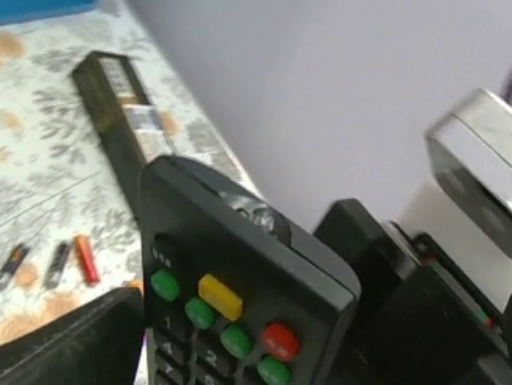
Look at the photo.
Query: Identify whether the remote control at <251, 300> is left or right of the gripper in the image.
Result: left
